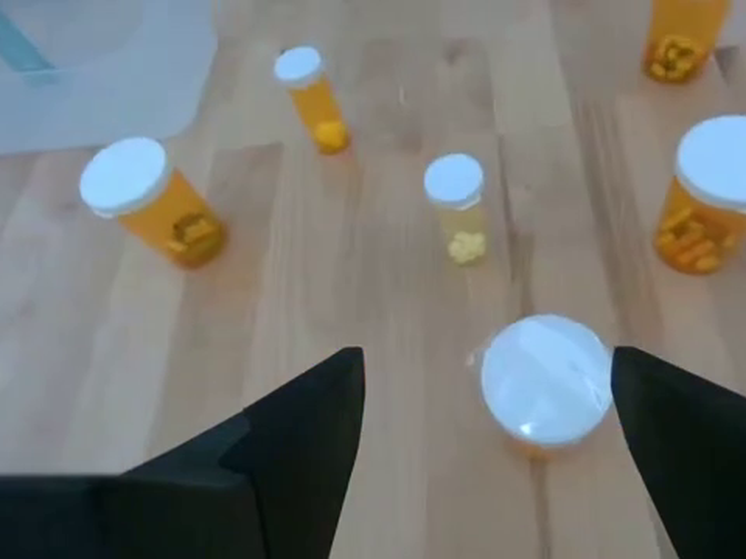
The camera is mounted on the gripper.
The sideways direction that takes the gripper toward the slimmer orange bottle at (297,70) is left.
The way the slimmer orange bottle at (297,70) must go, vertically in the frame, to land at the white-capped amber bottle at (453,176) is down.
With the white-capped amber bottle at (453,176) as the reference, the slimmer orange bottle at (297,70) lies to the left in the picture.
